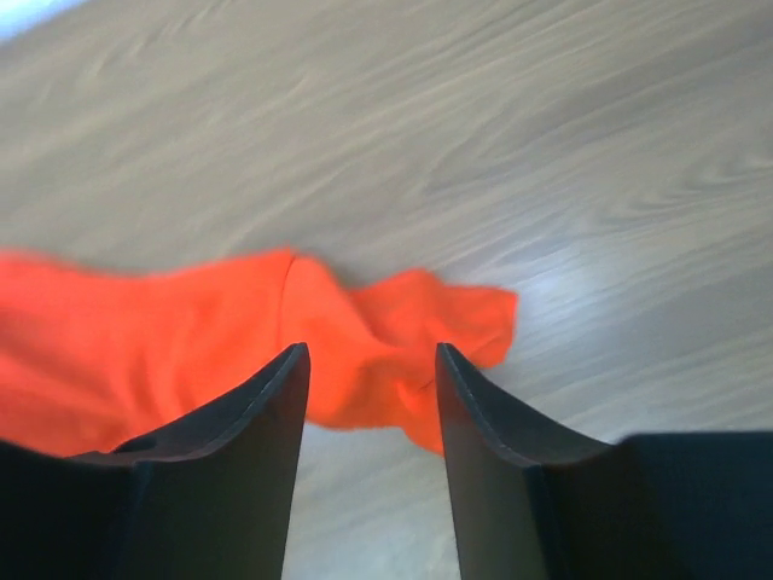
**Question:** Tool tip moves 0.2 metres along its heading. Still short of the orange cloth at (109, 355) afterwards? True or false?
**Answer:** false

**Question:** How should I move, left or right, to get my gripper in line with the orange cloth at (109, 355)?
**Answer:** left

